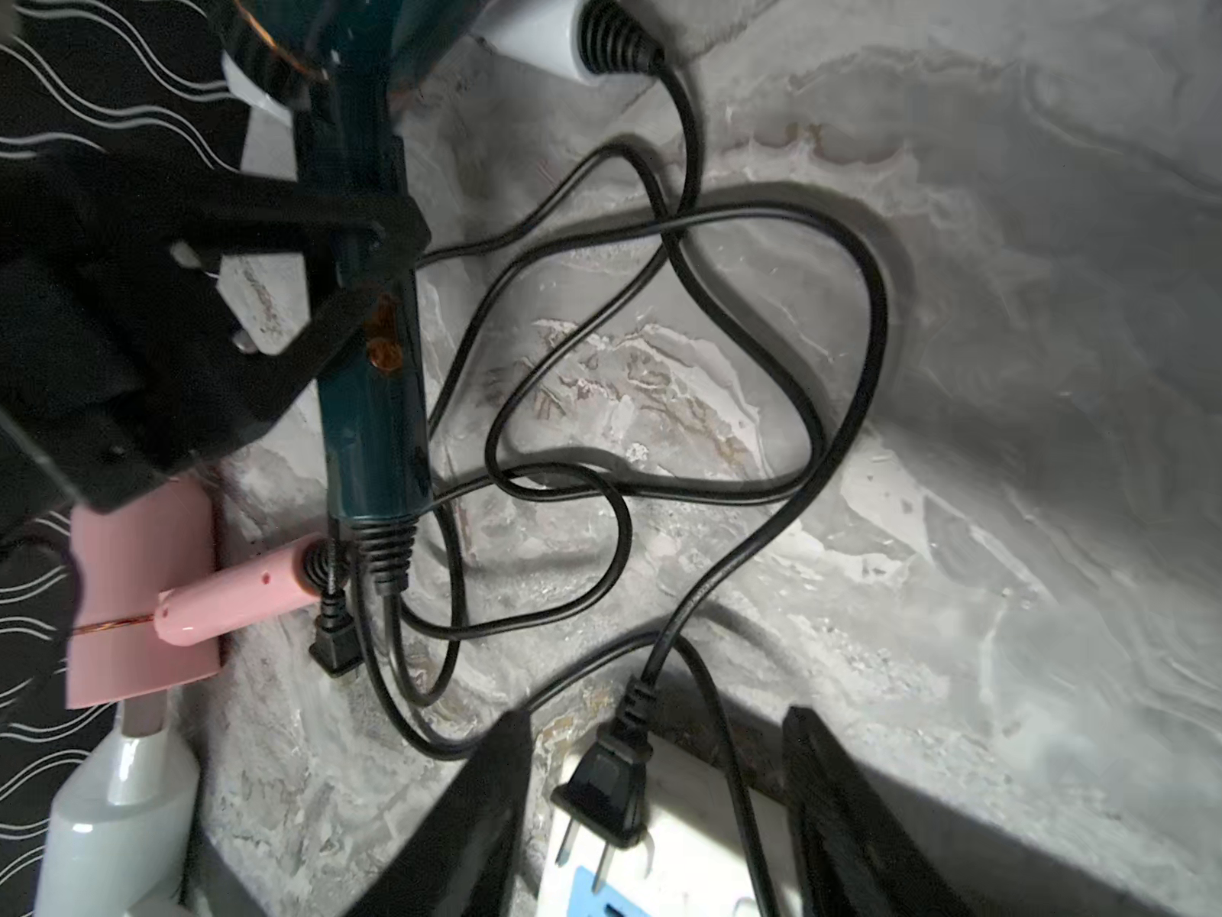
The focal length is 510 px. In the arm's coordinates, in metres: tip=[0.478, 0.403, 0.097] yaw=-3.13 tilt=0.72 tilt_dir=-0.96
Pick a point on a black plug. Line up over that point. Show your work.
Black plug: at (604, 794)
Spot straight below the gripper: (790, 644)
Error right in the image ≈ -0.008 m
Error up in the image ≈ -0.003 m
Image right, in the arm's axes = (cos(yaw), sin(yaw)) = (cos(-3.13), sin(-3.13)) = (-1.000, -0.012)
Image up, in the arm's axes = (-sin(yaw), cos(yaw)) = (0.012, -1.000)
Move = error right · image right + error up · image up = -0.008 · (-1.000, -0.012) + (-0.003) · (0.012, -1.000) = (0.008, 0.003) m
Target = tip + move = (0.478, 0.403) + (0.008, 0.003) = (0.486, 0.406) m
Length of the move = √(0.008² + 0.003²) = 0.009 m
Lined up before moving (within 0.02 m)? 0.009 < 0.02, so yes
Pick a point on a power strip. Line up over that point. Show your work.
Power strip: at (680, 876)
Spot straight below the gripper: (790, 644)
Error right in the image ≈ -0.028 m
Error up in the image ≈ -0.059 m
Image right, in the arm's axes = (cos(yaw), sin(yaw)) = (cos(-3.13), sin(-3.13)) = (-1.000, -0.012)
Image up, in the arm's axes = (-sin(yaw), cos(yaw)) = (0.012, -1.000)
Move = error right · image right + error up · image up = -0.028 · (-1.000, -0.012) + (-0.059) · (0.012, -1.000) = (0.027, 0.059) m
Target = tip + move = (0.478, 0.403) + (0.027, 0.059) = (0.505, 0.462) m
Length of the move = √(0.027² + 0.059²) = 0.065 m
Lined up before moving (within 0.02 m)? 0.065 ≥ 0.02, so no
